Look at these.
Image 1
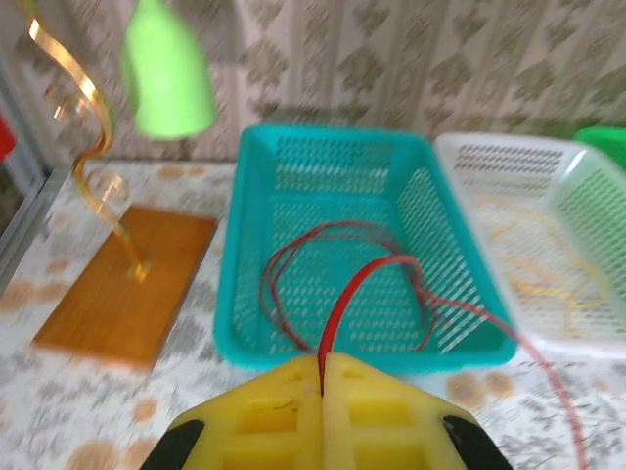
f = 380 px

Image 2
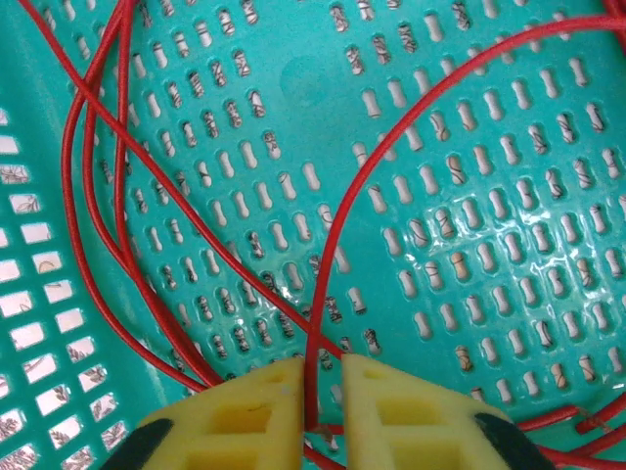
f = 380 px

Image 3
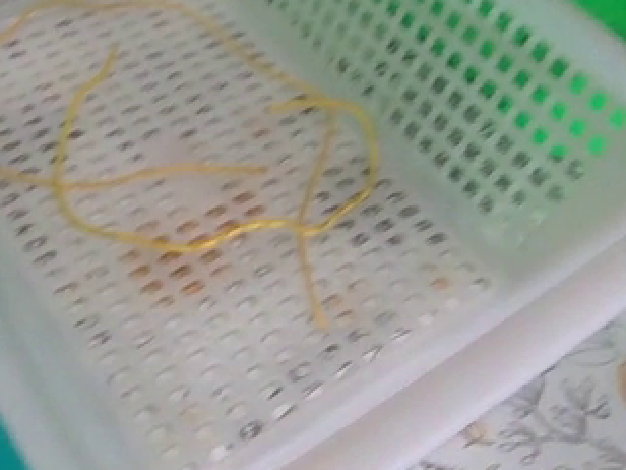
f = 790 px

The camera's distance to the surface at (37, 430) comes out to 197 mm.
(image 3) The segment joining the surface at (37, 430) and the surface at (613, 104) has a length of 244 mm.
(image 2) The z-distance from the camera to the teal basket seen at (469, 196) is 124 mm.
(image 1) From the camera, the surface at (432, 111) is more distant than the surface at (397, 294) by 143 mm.
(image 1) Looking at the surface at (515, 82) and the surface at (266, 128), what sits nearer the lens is the surface at (266, 128).
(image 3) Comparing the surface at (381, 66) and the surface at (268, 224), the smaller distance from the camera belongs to the surface at (268, 224).
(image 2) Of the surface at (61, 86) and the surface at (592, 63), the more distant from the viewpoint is the surface at (61, 86).
